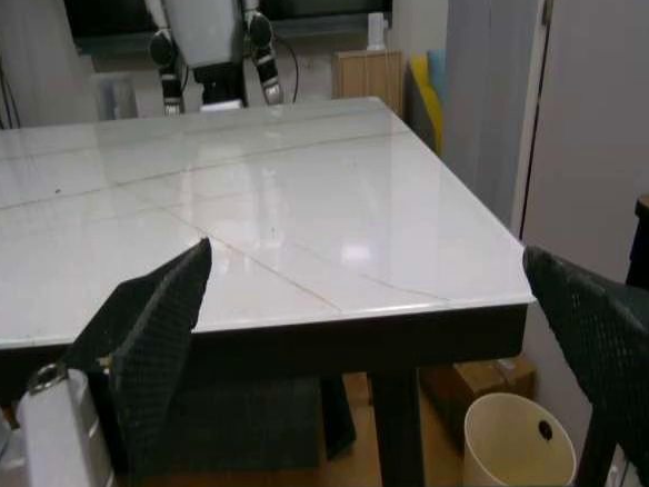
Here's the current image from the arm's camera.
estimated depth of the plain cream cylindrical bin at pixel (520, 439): 86.8 cm
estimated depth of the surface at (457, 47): 147.6 cm
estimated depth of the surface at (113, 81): 187.7 cm
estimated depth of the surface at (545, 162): 91.4 cm
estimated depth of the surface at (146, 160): 56.6 cm
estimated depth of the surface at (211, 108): 99.0 cm
